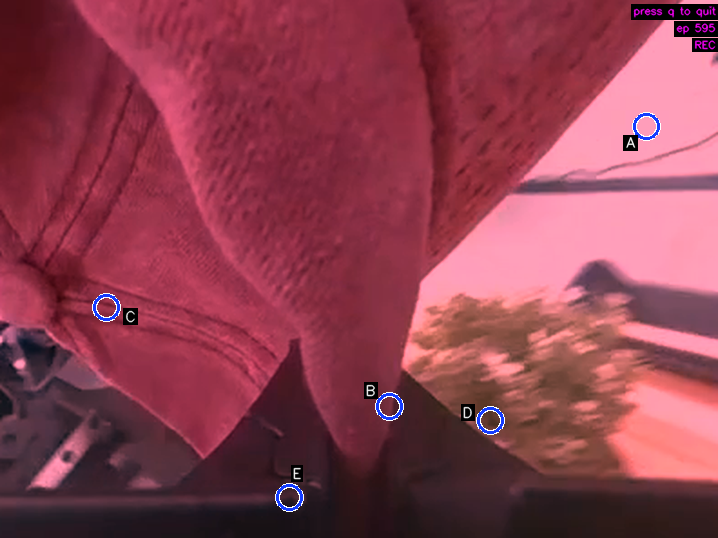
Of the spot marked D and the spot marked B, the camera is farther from the spot marked D.
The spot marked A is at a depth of 101 inches.
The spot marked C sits 5 inches from the camera.
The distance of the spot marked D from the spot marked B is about 14 inches.
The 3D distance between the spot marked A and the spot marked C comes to 109 inches.
